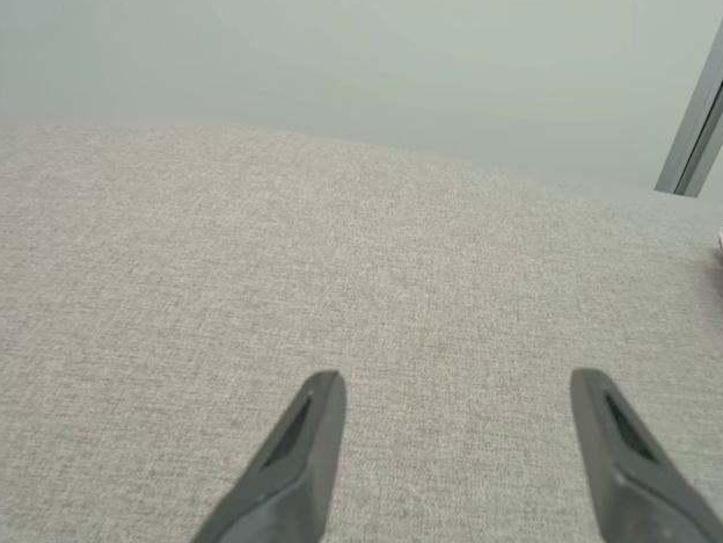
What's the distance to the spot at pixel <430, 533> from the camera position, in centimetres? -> It's roughly 16.8cm from the lens.
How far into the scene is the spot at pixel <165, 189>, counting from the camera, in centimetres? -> It's 34.0cm away.
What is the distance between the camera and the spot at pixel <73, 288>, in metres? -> It's 0.258m away.
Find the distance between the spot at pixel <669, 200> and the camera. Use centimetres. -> Depth: 40.1cm.
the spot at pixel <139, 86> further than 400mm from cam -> yes
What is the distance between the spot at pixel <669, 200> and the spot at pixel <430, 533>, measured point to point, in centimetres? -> About 33.9cm.
